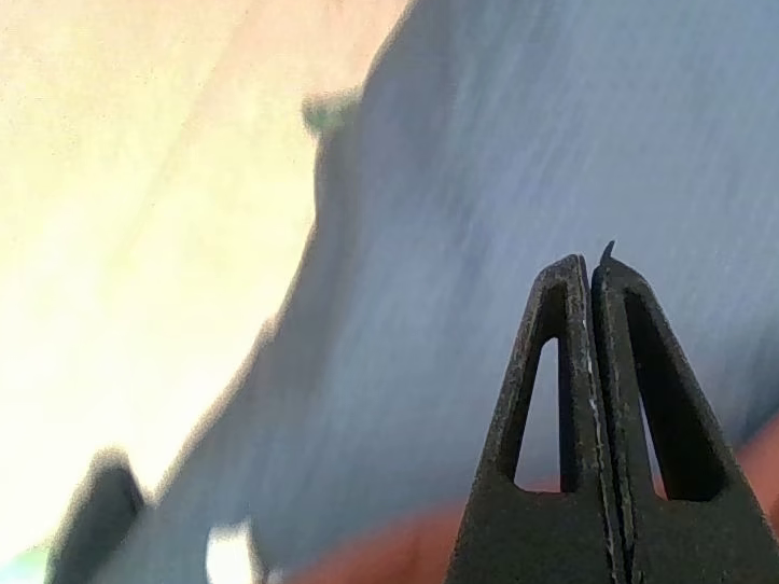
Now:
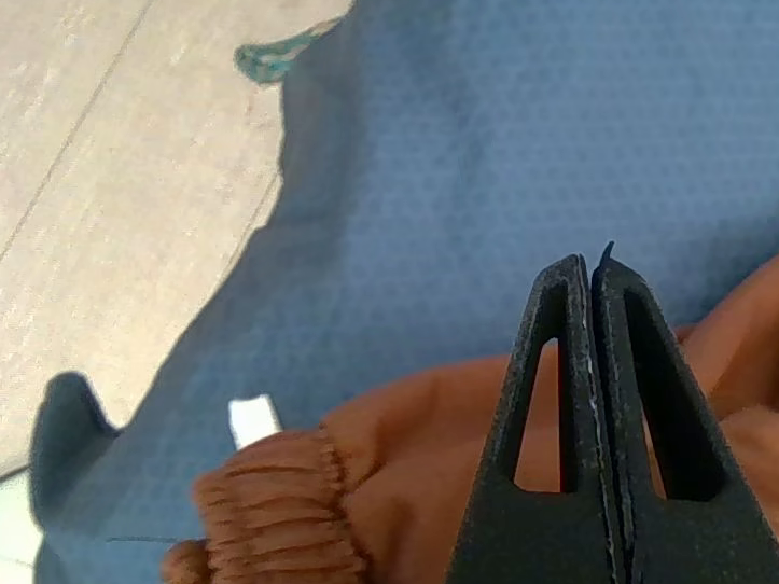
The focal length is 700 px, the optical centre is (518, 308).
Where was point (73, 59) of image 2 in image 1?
[152, 122]
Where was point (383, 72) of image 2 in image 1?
[382, 167]
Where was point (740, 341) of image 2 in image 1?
out of view
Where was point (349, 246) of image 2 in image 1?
[341, 363]
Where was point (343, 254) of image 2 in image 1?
[334, 372]
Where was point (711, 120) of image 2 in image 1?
[755, 204]
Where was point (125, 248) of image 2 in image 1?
[198, 301]
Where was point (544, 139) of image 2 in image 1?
[556, 238]
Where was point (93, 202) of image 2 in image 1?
[169, 257]
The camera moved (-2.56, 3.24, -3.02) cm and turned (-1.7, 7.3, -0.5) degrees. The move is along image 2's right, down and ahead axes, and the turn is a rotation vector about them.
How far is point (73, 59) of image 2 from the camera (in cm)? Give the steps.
In image 1: (152, 122)
Lens distortion: small
Without the rotation = (152, 122) rotated by (1.7, -7.3, 0.5) degrees = (28, 80)
Shift in x = 28 - 73 = -45 px
Pixels from centre = 28 - 518 = -490 px
Depth = (focal length * move right - pixels from centre * move ahead) / shift = (700 * (-2.56) - (-490) * (-3.02)) / (-45) = (-1792 - 1479.8) / (-45) = -3271.8 / (-45) = 72.7 cm
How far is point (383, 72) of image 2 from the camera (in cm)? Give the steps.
In image 1: (382, 167)
Lens distortion: small
Without the rotation = (382, 167) rotated by (1.7, -7.3, 0.5) degrees = (287, 138)
Shift in x = 287 - 383 = -96 px
Pixels from centre = 287 - 518 = -231 px
Depth = (focal length * move right - pixels from centre * move ahead) / shift = (700 * (-2.56) - (-231) * (-3.02)) / (-96) = (-1792 - 697.62) / (-96) = -2489.62 / (-96) = 25.9 cm
